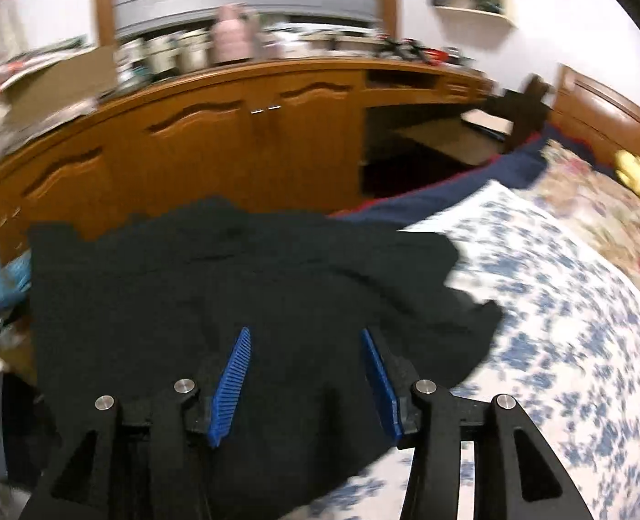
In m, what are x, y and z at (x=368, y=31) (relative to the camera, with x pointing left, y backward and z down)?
(-0.278, -1.125, -1.206)

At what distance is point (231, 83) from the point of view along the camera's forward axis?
61.9 centimetres

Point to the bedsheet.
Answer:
(558, 329)

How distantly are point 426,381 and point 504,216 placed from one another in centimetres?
47.7

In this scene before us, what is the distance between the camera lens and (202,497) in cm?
4.0

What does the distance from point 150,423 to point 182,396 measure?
0.014 metres

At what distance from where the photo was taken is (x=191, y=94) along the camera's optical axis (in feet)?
1.886

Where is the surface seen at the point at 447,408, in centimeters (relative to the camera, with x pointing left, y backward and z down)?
(-3.6, -6.6, 4.1)

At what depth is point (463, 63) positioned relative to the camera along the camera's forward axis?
4.537 ft

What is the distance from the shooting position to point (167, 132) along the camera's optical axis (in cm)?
59.8

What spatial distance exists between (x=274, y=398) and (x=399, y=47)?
148.9 centimetres

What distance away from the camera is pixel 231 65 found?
0.745 meters

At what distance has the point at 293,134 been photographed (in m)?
0.825

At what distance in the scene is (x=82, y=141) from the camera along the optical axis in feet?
1.513

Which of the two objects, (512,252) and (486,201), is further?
(486,201)

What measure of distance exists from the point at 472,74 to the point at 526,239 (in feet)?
4.524

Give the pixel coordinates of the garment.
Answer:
(234, 279)

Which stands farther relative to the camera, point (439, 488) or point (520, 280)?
point (520, 280)
